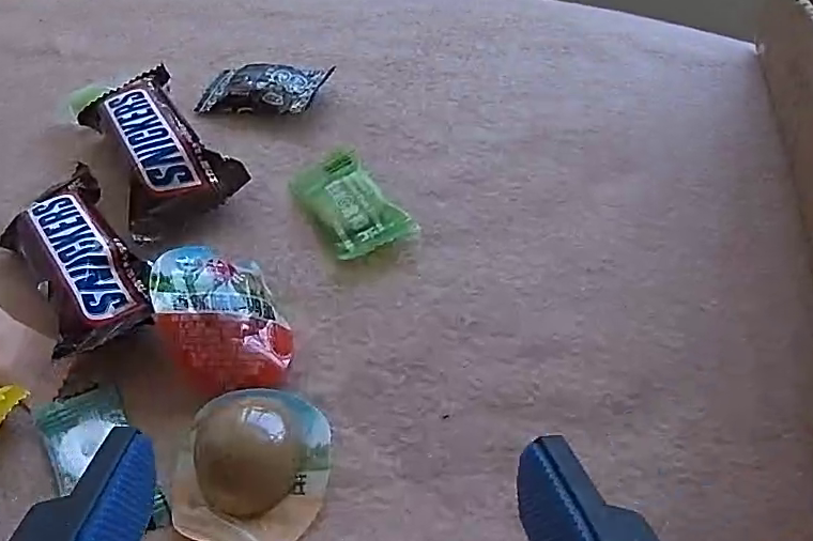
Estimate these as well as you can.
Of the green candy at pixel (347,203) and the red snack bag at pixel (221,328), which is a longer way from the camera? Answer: It would be the green candy.
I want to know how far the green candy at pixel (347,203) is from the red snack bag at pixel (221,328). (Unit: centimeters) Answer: Looks like 6.0 cm.
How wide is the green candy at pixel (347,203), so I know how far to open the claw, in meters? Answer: About 0.022 m across.
